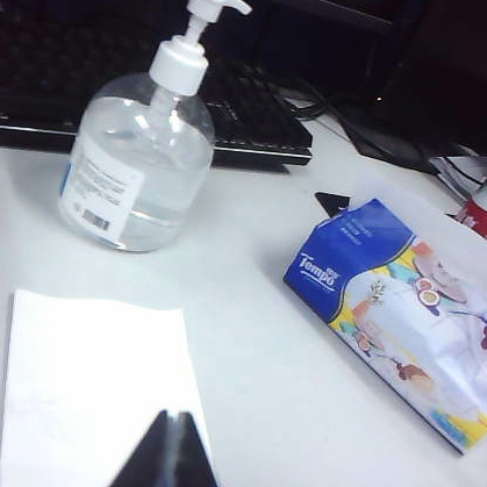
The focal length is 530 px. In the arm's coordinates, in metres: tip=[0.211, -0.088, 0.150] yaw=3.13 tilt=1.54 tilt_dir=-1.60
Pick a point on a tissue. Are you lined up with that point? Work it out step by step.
Tissue: pixel (94, 384)
Where the gripper would land if lowered vertically: below the picture
Error right in the picture ≈ -0.008 m
Error up in the picture ≈ 0.117 m
Picture right, in the arm's axes = (cos(yaw), sin(yaw)) = (cos(3.13), sin(3.13)) = (-1.000, 0.012)
Picture up, in the arm's axes = (-sin(yaw), cos(yaw)) = (-0.012, -1.000)
Move = error right × picture right + error up × picture up = -0.008 × (-1.000, 0.012) + 0.117 × (-0.012, -1.000) = (0.007, -0.117) m
New position = tip + move = (0.211, -0.088) + (0.007, -0.117) = (0.218, -0.205) m
Length of the move = √(0.007² + (-0.117)²) = 0.117 m
Lined up (within 0.02 m)? 0.117 ≥ 0.02, so no
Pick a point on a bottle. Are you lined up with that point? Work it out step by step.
Bottle: pixel (136, 167)
Where the gripper would land if lowered vertically: below the picture
Error right in the picture ≈ -0.022 m
Error up in the picture ≈ 0.211 m
Picture right, in the arm's axes = (cos(yaw), sin(yaw)) = (cos(3.13), sin(3.13)) = (-1.000, 0.012)
Picture up, in the arm's axes = (-sin(yaw), cos(yaw)) = (-0.012, -1.000)
Move = error right × picture right + error up × picture up = -0.022 × (-1.000, 0.012) + 0.211 × (-0.012, -1.000) = (0.019, -0.211) m
New position = tip + move = (0.211, -0.088) + (0.019, -0.211) = (0.230, -0.299) m
Length of the move = √(0.019² + (-0.211)²) = 0.212 m
Lined up (within 0.02 m)? 0.212 ≥ 0.02, so no
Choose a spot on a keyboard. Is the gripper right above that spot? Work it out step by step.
Keyboard: pixel (78, 69)
Where the gripper would land if lowered vertically: below the picture
Error right in the picture ≈ -0.092 m
Error up in the picture ≈ 0.366 m
Picture right, in the arm's axes = (cos(yaw), sin(yaw)) = (cos(3.13), sin(3.13)) = (-1.000, 0.012)
Picture up, in the arm's axes = (-sin(yaw), cos(yaw)) = (-0.012, -1.000)
Move = error right × picture right + error up × picture up = -0.092 × (-1.000, 0.012) + 0.366 × (-0.012, -1.000) = (0.088, -0.367) m
New position = tip + move = (0.211, -0.088) + (0.088, -0.367) = (0.299, -0.455) m
Length of the move = √(0.088² + (-0.367)²) = 0.377 m
Lined up (within 0.02 m)? 0.377 ≥ 0.02, so no
